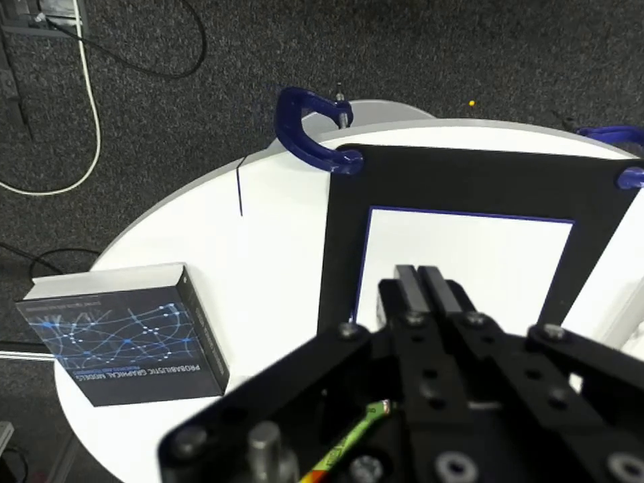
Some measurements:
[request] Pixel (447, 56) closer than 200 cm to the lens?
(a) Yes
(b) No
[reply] a
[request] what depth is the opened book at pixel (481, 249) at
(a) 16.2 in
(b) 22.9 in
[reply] b
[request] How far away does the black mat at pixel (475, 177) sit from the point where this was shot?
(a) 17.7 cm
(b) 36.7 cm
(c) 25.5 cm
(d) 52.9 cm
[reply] d
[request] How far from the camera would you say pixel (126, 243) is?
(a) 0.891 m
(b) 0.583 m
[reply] b
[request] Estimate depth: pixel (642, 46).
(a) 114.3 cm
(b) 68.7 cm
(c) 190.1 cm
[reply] a
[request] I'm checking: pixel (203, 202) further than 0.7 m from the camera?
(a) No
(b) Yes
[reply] a
